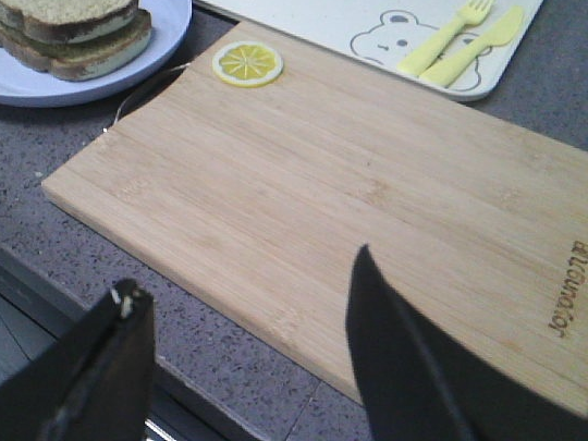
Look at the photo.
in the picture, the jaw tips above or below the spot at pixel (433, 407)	above
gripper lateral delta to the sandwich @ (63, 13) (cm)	14.0 left
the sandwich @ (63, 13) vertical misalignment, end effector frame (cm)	3.5 up
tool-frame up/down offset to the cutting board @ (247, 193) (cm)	6.8 down
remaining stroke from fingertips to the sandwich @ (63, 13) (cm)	33.6
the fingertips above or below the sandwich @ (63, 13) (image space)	below
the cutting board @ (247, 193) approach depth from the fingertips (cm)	22.4
